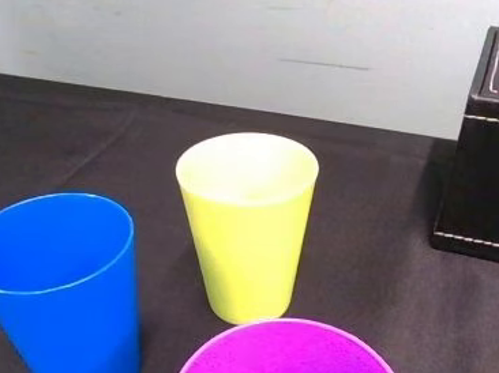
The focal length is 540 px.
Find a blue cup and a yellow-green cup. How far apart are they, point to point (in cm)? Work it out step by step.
Blue cup: pixel (48, 262), depth ≈ 24.0 cm
Yellow-green cup: pixel (247, 184), depth ≈ 27.7 cm
Offset in the image plane ≈ 9.8 cm
Depth offset = 27.7 - 24.0 = 3.7 cm
Total distance = √(offset in the image plane² + depth offset²) = √(9.8² + 3.7²) = 10.5 cm
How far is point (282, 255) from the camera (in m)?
0.247
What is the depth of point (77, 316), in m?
0.191
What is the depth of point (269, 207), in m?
0.221
